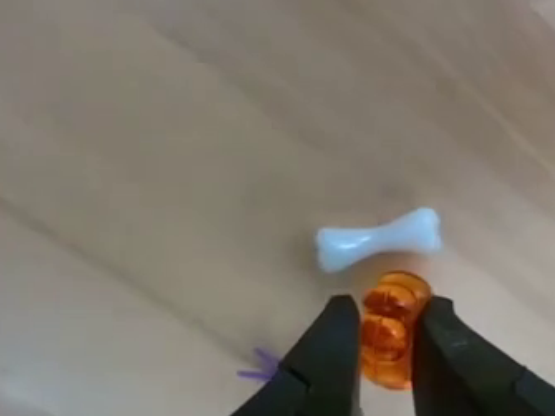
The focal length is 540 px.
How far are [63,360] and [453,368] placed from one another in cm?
9.0

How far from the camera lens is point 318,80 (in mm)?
98

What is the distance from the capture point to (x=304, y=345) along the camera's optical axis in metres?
0.080

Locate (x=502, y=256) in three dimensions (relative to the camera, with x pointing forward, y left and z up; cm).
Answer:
(11.0, -4.8, -1.0)

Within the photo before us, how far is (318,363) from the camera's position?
0.074 metres

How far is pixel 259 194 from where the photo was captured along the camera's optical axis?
10.7 cm

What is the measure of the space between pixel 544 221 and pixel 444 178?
24 mm

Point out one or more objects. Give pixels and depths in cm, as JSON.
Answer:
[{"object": "white bone", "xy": [378, 241], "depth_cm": 10.7}, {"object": "little orange pumpkin", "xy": [391, 328], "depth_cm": 10.1}]

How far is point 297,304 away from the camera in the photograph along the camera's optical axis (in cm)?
11.6

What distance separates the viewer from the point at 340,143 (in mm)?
102

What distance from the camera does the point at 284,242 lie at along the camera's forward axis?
111 mm

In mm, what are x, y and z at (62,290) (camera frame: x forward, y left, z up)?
(117, 44, -17)

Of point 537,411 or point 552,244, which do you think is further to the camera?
point 552,244

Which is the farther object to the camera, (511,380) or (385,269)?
(385,269)

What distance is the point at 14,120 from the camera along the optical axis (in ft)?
0.340

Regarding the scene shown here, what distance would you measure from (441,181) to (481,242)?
0.056ft

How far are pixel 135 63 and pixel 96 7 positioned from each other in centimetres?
1.0

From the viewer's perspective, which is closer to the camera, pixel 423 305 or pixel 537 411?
pixel 537 411
